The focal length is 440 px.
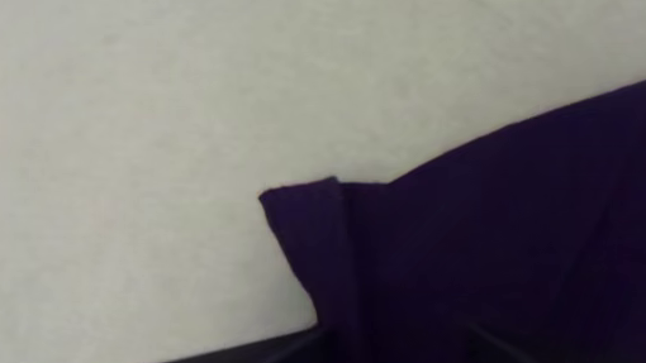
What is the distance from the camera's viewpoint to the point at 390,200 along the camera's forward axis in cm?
14.5

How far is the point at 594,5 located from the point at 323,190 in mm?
164

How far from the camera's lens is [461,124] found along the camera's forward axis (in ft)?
0.530

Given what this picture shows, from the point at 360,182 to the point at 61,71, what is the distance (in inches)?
6.36

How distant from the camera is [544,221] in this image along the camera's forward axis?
0.135 m

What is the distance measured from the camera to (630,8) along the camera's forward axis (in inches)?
6.90

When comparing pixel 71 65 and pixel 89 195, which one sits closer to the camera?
pixel 89 195

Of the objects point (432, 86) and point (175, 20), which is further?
point (175, 20)

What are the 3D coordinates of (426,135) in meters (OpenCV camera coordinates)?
(0.039, -0.018, 0.161)

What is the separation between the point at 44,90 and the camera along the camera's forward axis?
186 millimetres

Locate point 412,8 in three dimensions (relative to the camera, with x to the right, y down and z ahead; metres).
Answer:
(0.037, -0.077, 0.179)

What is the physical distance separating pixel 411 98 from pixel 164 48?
0.112 meters

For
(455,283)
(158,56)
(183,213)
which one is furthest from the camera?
(158,56)

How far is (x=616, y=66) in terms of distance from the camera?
16.5cm

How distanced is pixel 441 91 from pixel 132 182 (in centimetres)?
12.9

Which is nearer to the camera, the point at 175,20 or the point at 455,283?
the point at 455,283

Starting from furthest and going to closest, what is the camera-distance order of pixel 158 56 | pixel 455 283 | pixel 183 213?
1. pixel 158 56
2. pixel 183 213
3. pixel 455 283

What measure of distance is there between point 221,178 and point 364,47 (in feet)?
0.255

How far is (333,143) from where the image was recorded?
163mm

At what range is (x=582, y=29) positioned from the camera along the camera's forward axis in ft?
0.564

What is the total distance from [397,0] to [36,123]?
180 mm

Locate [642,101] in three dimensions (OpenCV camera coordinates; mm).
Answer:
(130, -37, 144)

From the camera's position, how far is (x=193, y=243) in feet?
0.516
